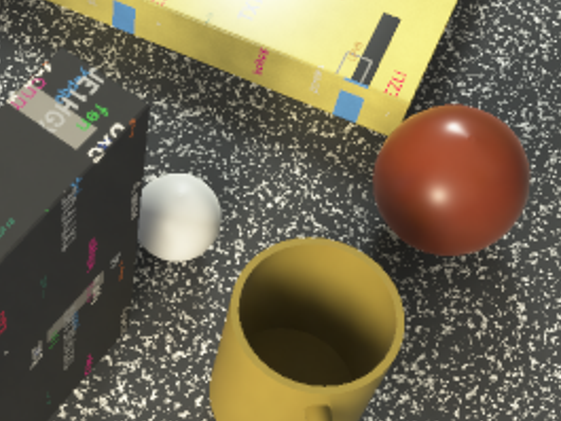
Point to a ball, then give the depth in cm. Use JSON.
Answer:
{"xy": [451, 180], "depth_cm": 54.8}

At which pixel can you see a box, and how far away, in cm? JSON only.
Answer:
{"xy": [24, 254], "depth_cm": 38.8}

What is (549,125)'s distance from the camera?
0.646 m

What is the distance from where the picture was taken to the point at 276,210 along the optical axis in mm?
600

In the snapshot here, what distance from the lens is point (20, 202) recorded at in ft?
1.262

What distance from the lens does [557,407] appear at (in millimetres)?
571
